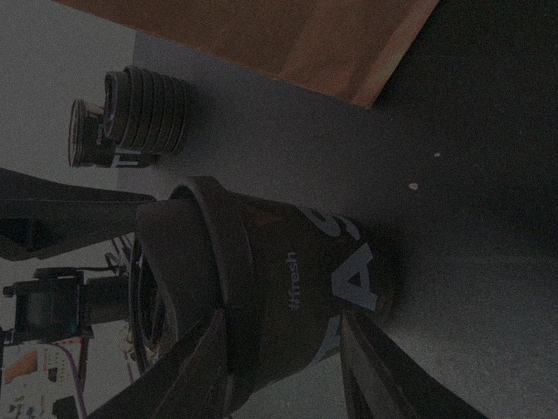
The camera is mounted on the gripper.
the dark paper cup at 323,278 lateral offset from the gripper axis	right 13mm
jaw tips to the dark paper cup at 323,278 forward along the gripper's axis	26mm
